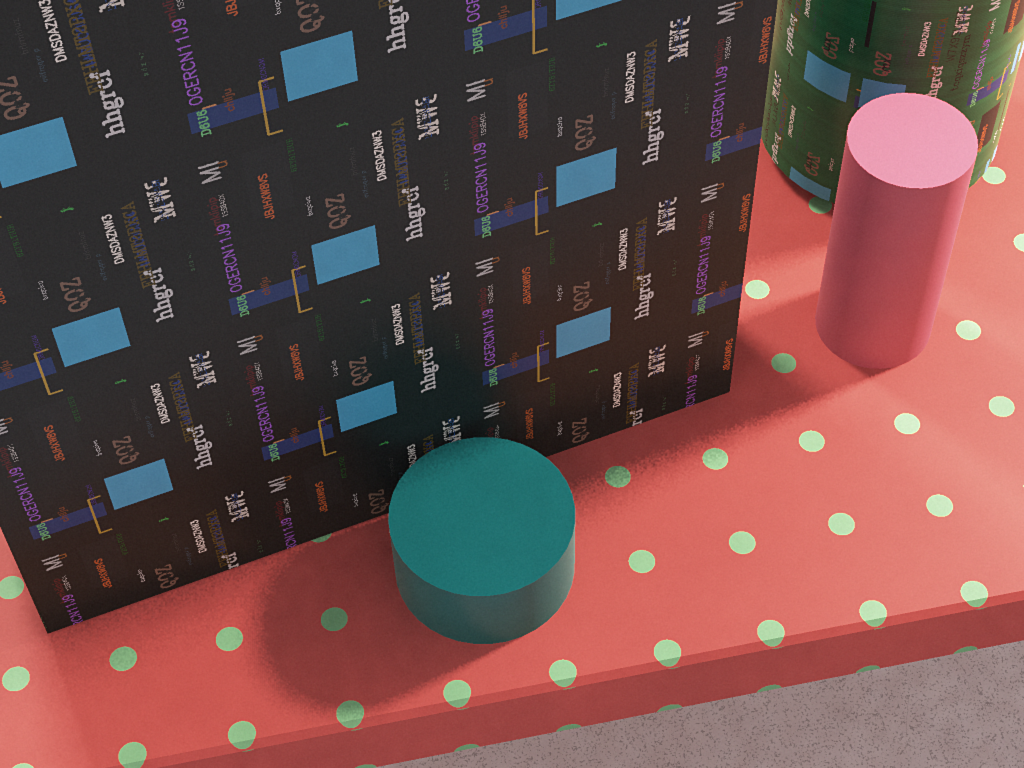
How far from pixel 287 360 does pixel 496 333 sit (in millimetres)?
60

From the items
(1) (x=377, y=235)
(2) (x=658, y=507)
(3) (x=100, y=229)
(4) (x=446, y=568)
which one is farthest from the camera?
(2) (x=658, y=507)

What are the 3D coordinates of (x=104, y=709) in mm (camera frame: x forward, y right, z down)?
(533, -112, 90)

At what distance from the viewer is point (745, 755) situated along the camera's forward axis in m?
1.274

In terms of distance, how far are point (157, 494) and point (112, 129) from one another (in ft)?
0.444

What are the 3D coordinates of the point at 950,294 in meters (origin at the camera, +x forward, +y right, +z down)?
(0.613, 0.139, -0.028)

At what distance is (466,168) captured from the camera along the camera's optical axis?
0.464 m

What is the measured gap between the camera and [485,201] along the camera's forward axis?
476 mm

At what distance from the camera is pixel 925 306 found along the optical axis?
576 millimetres

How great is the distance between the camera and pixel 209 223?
44.3 centimetres

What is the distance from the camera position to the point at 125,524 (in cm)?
52.1

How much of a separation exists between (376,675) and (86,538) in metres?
0.088

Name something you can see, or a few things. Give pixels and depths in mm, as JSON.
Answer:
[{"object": "cylinder", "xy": [893, 228], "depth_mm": 543}]

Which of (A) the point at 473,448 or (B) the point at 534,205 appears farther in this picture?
(A) the point at 473,448

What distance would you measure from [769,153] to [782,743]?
718 mm

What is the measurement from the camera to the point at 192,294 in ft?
1.509

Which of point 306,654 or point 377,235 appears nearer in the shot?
point 377,235

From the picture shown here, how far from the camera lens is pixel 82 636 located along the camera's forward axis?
0.546 m
